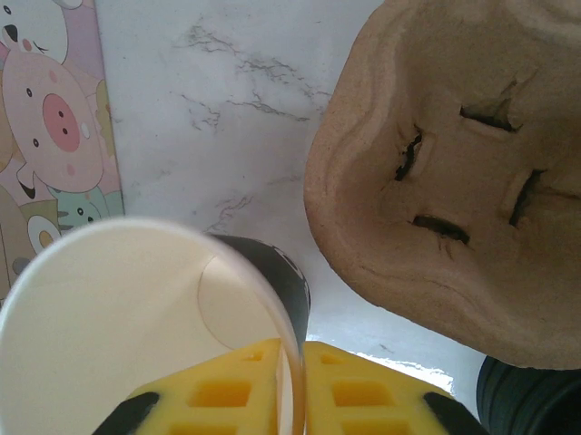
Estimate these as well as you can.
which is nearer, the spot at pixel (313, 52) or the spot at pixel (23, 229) The spot at pixel (23, 229)
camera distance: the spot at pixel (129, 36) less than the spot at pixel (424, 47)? No
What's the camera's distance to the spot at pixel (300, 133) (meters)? ~0.191m
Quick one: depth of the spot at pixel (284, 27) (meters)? ~0.192m
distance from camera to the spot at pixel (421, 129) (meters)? ~0.140m
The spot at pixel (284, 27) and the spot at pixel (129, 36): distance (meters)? ~0.093m
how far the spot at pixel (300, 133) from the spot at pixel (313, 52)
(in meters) ~0.044m
